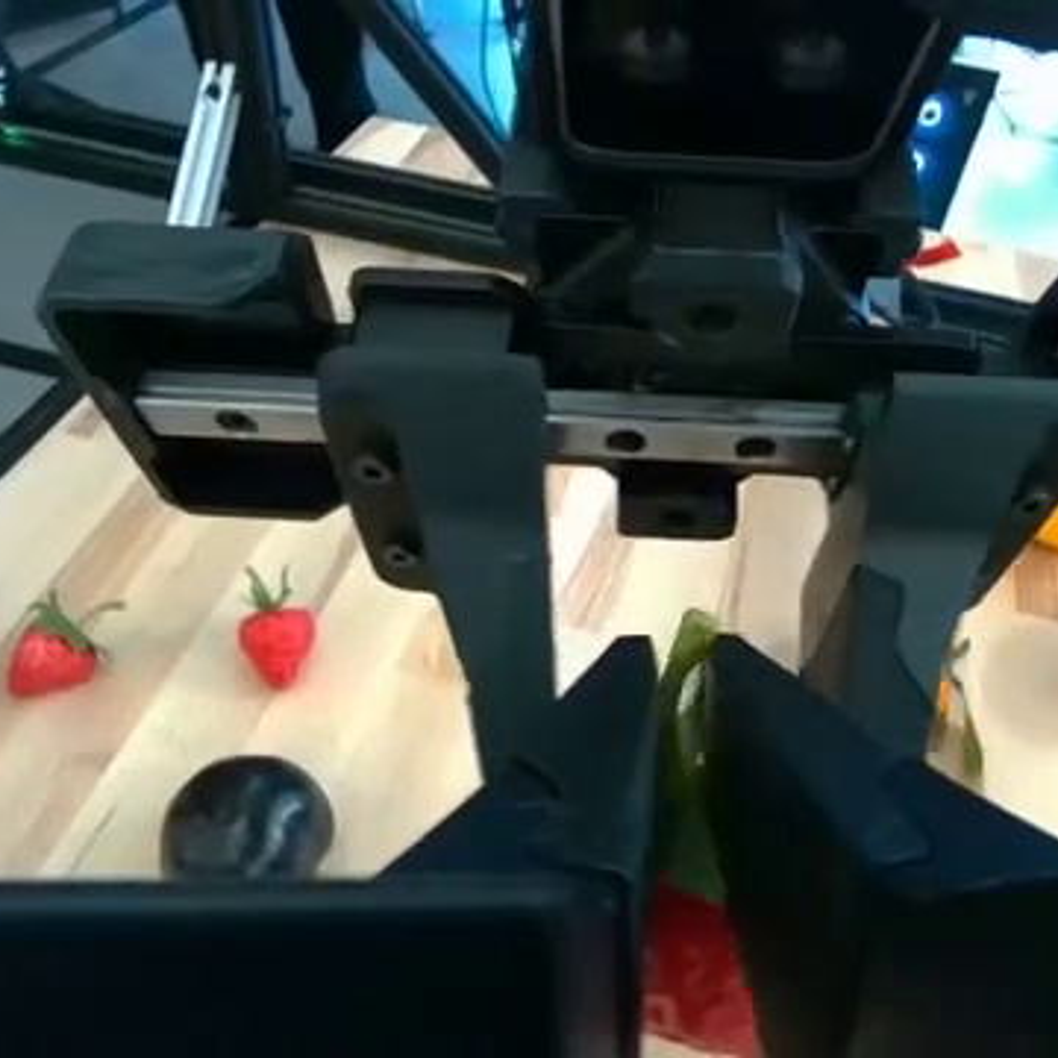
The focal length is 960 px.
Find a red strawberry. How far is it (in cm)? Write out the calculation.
Location: (280, 627)
Edges: (239, 630), (312, 630)
Apparent span = 312 − 239 = 73 px
True span ≈ 3.0 cm
Depth = focal length × true span / apparent span = 960 × 3.0 / 73 = 39.5 cm
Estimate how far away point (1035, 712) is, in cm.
44.3
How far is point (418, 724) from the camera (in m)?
0.408
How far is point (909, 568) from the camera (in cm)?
12.4
